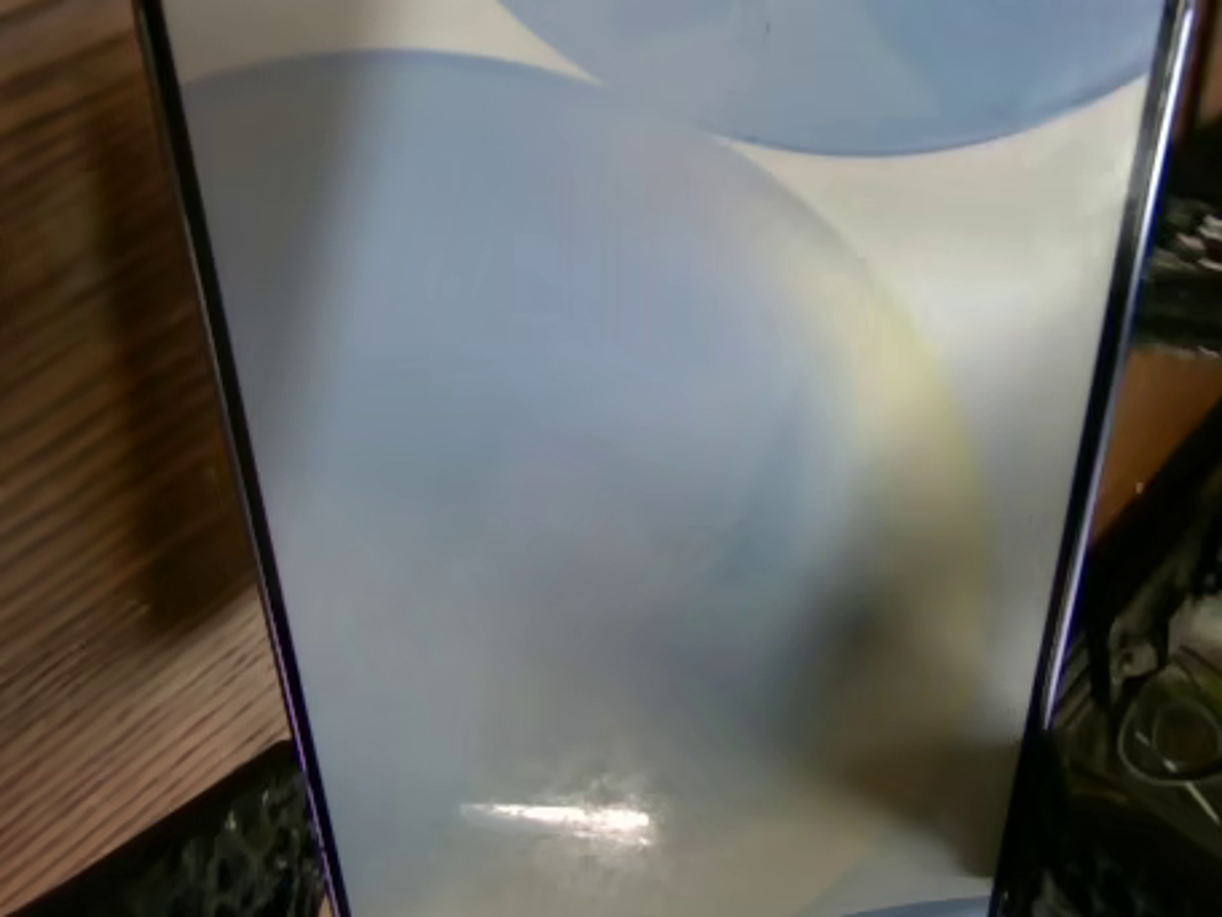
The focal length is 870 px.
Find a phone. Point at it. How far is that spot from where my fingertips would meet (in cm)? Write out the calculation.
Where the fingertips would meet: pixel (679, 792), depth ≈ 9.5 cm
Phone: pixel (671, 266), depth ≈ 6.7 cm
Ahead = object depth - fingertip depth = 6.7 - 9.5 = -2.8 cm
Right of the fingertips ≈ 0.0 cm
Down from the fingertips ≈ -5.0 cm
Straight-line distance = √(ahead² + right² + down²) = √((-2.8)² + 0.0² + (-5.0)²) = 5.7 cm
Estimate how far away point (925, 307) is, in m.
0.07
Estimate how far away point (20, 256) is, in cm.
11.3
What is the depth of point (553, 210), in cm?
6.5
